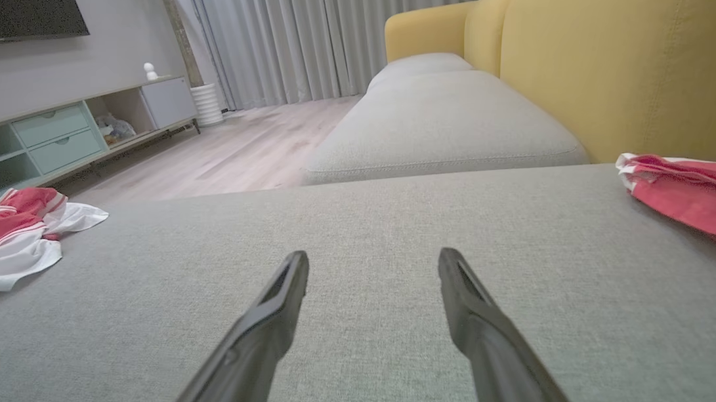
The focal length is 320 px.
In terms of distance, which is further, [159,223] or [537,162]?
[537,162]

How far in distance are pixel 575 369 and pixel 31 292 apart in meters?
0.47

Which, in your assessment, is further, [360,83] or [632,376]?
[360,83]

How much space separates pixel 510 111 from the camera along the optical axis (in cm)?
74.0

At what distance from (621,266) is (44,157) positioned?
96.28 inches

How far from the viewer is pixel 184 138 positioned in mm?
2930

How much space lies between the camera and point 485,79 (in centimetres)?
116.8

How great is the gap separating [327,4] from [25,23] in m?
2.32

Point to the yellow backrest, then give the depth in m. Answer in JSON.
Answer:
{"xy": [684, 77], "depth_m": 0.434}

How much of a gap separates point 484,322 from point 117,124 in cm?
294.5

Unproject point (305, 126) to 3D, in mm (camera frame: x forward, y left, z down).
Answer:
(2588, 404, -567)

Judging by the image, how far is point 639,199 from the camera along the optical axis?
0.30m

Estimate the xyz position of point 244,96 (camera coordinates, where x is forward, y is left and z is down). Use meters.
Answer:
(3.825, 1.280, -1.177)

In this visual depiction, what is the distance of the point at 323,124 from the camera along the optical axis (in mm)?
2579

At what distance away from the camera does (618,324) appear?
0.18 m

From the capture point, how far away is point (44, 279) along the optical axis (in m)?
0.33

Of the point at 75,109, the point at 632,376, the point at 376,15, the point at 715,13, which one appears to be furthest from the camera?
the point at 376,15

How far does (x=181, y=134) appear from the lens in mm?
3119
